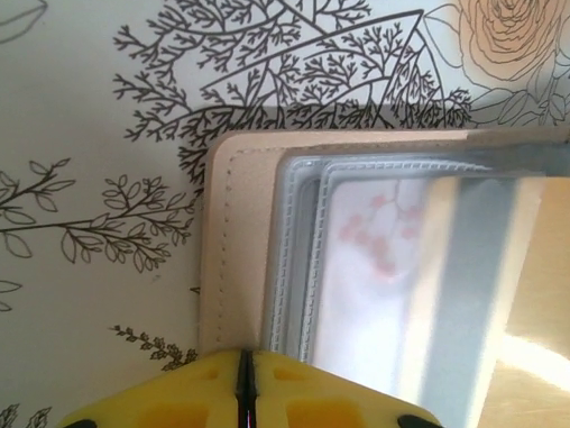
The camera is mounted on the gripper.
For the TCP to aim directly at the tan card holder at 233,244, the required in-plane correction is zero centimetres left and three centimetres up.
